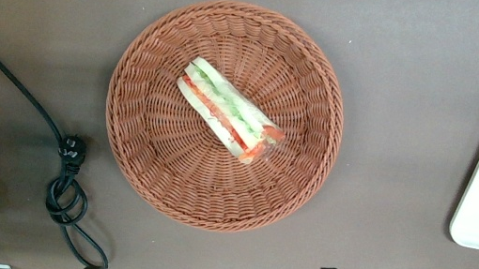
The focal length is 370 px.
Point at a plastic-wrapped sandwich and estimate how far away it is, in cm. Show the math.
Location: (246, 132)
Edge pixels: (211, 127), (242, 94)
Span in pixels = √((242 - 211)² + (127 - 94)²) = 45 px
Real span ≈ 5.0 cm
Distance from the camera = focal length × real span / span in pixels = 370 × 5.0 / 45 = 41.1 cm
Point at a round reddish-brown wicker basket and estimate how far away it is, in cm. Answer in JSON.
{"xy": [171, 158], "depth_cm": 51.2}
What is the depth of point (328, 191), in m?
0.538
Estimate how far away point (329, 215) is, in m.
0.551
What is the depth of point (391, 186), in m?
0.533
